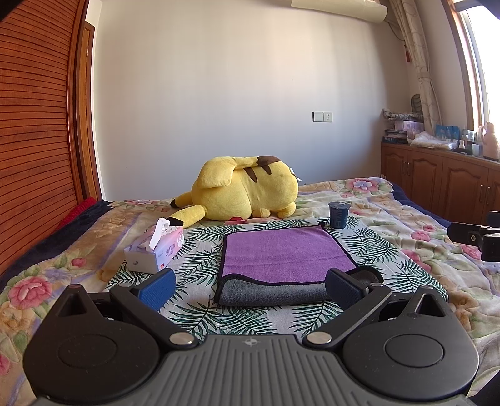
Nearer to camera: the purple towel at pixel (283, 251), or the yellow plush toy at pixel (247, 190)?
The purple towel is closer.
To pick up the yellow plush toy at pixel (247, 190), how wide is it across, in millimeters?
Something like 214 millimeters.
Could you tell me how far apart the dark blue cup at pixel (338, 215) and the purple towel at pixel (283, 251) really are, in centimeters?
22.3 centimeters or so.
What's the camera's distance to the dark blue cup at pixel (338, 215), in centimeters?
About 63.9 centimeters.
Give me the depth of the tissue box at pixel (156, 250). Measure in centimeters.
Depth: 45.8 centimeters.
